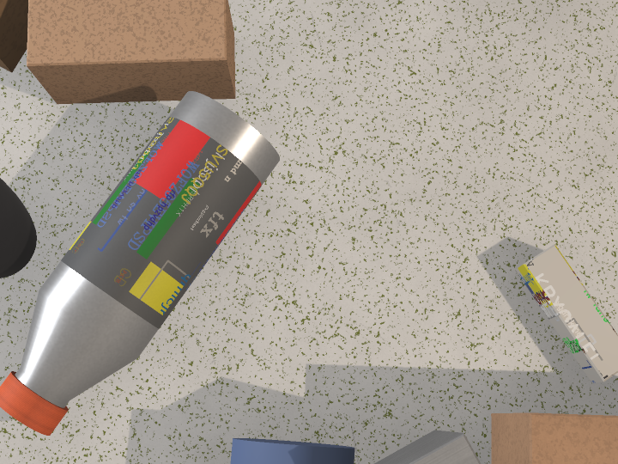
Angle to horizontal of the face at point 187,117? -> 32°
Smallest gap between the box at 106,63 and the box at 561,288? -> 160 mm
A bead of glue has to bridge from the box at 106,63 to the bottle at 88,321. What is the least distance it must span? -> 7 mm
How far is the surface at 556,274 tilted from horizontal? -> 0°
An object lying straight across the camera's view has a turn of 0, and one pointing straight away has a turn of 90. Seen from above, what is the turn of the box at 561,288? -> 58°
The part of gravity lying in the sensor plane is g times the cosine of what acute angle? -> 79°
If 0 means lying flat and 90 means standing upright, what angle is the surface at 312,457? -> 17°
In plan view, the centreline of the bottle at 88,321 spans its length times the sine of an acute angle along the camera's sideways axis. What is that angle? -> 35°
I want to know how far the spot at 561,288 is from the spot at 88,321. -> 211 mm
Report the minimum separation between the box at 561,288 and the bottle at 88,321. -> 122 mm
